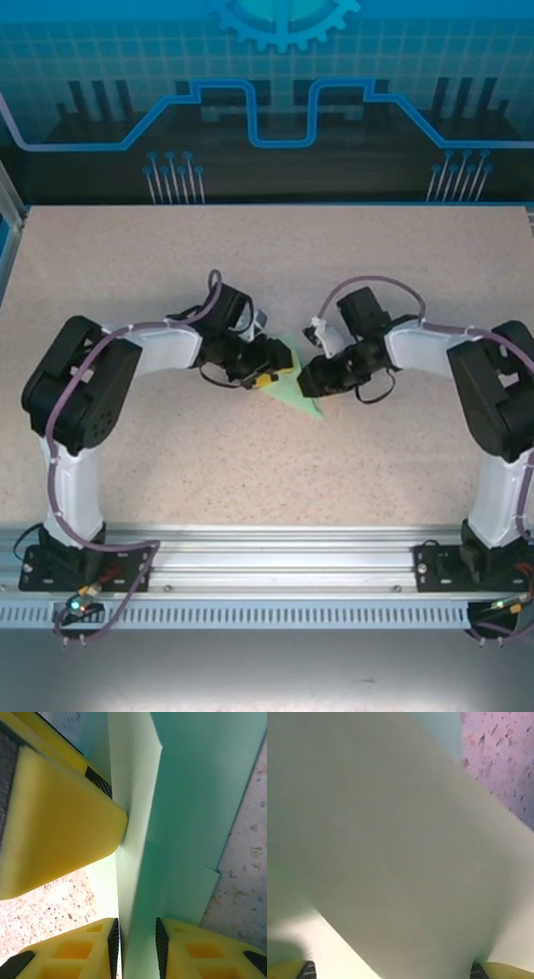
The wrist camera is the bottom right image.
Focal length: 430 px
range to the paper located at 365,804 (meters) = 0.071
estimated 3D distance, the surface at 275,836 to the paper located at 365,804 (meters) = 0.017
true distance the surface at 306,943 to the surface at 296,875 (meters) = 0.020
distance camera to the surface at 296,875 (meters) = 0.078
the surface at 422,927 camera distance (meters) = 0.088
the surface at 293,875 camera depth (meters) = 0.078
